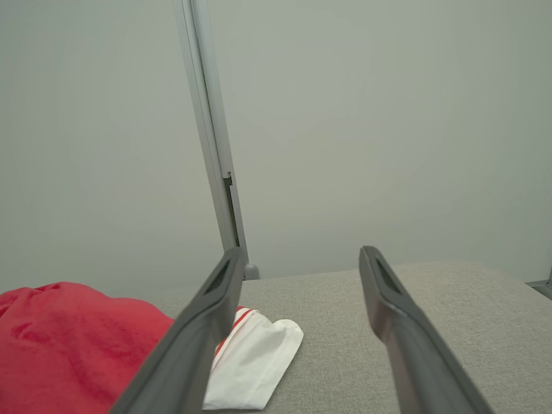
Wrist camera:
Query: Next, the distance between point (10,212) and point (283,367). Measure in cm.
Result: 88.1 centimeters.
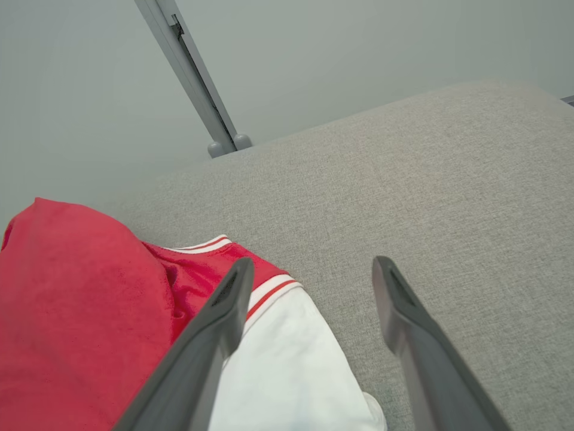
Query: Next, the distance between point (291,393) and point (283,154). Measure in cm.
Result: 28.5 centimeters.
